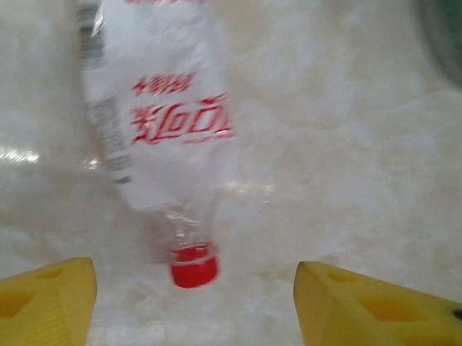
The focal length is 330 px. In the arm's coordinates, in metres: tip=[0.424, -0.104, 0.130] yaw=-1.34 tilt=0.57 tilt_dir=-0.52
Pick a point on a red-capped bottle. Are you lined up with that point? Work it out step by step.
Red-capped bottle: pixel (161, 122)
Going straight down, the gripper lands at: (119, 204)
Gap right in the image ≈ 0.016 m
Gap up in the image ≈ 0.049 m
Image right, in the arm's axes = (cos(yaw), sin(yaw)) = (cos(-1.34), sin(-1.34)) = (0.229, -0.973)
Image up, in the arm's axes = (-sin(yaw), cos(yaw)) = (0.973, 0.229)
Move = gap right × image right + gap up × image up = 0.016 × (0.229, -0.973) + 0.049 × (0.973, 0.229) = (0.051, -0.004) m
Goal = tip + move = (0.424, -0.104) + (0.051, -0.004) = (0.475, -0.108) m
Distance to move = √(0.051² + (-0.004)²) = 0.051 m
Lined up (within 0.02 m)? 0.051 ≥ 0.02, so no
